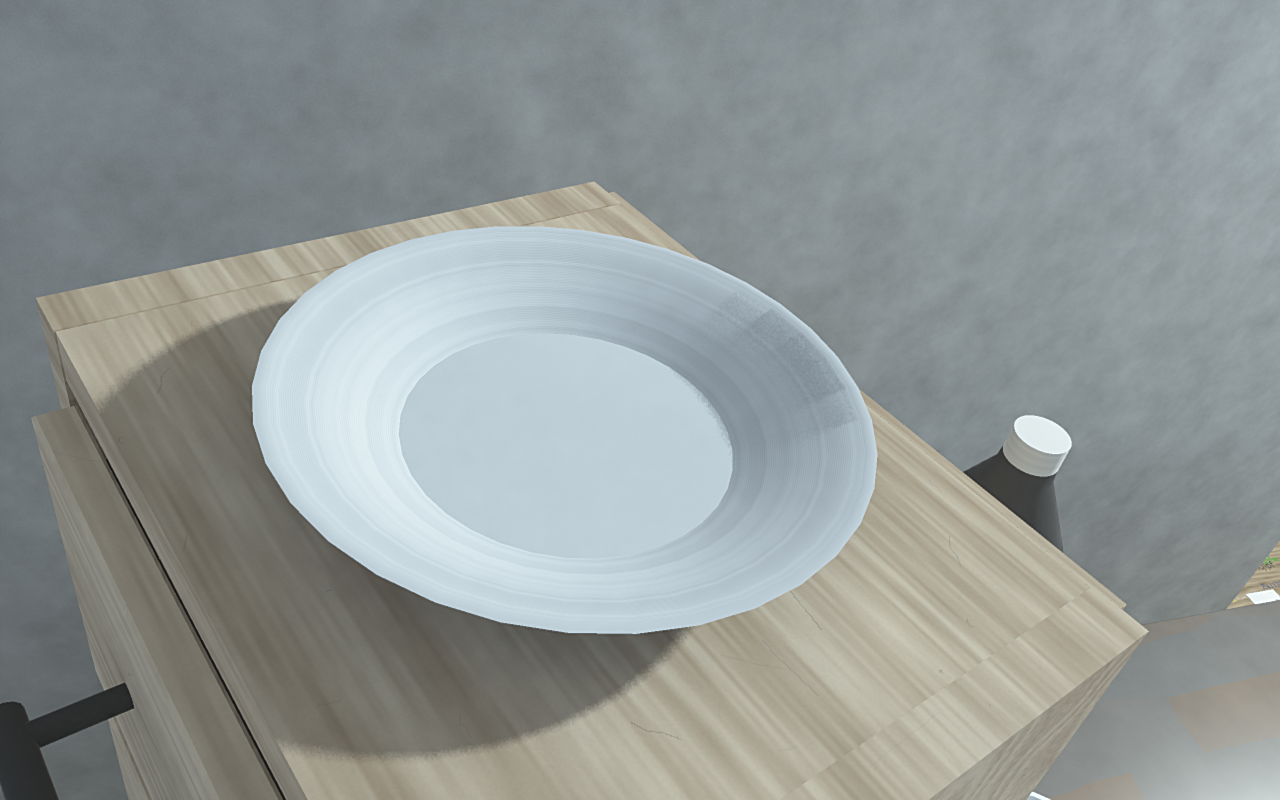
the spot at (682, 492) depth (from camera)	28.5 cm
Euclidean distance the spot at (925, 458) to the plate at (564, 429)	10.9 cm
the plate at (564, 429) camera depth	29.7 cm
